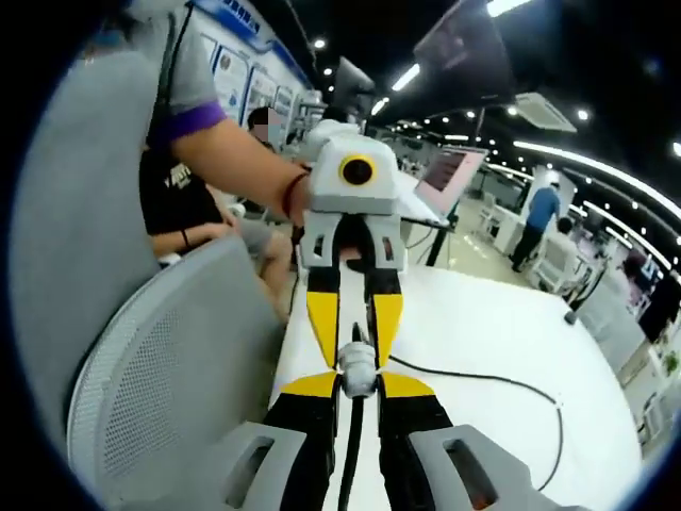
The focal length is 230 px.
Operator: Which is nearer in depth, pixel 535,245 or the gland @ 355,368?
A: pixel 535,245
B: the gland @ 355,368
Robot: B
Operator: Checking: how far is pixel 398,121 from my camera right now?
A: 3085 millimetres
B: 4581 millimetres
Robot: B
Operator: What distance separates pixel 216,278 from the gland @ 355,368?
A: 451 millimetres
B: 212 millimetres
C: 959 millimetres
D: 100 millimetres
Robot: B
Operator: closest to cam between pixel 530,301 and pixel 228,383?
A: pixel 530,301
B: pixel 228,383
Robot: B
